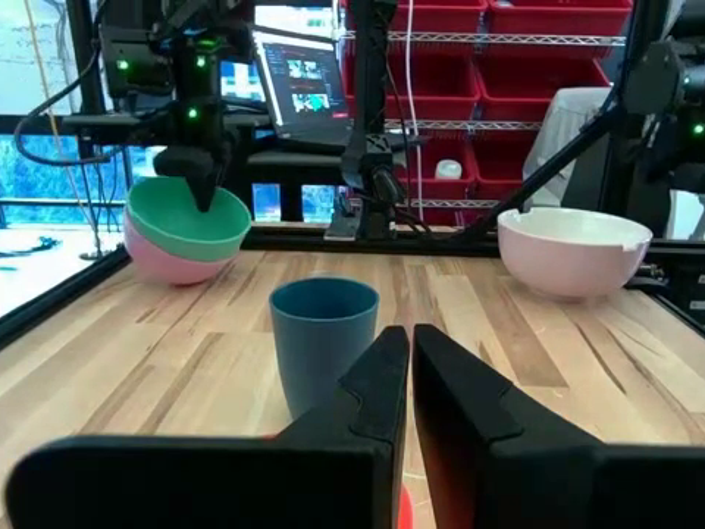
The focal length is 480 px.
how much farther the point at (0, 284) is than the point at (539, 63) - 2.3ft
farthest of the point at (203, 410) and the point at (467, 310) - The point at (467, 310)
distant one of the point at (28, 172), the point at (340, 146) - The point at (28, 172)
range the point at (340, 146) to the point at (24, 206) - 10.6ft
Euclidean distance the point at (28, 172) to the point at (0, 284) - 2.9ft
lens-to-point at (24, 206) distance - 11.1ft
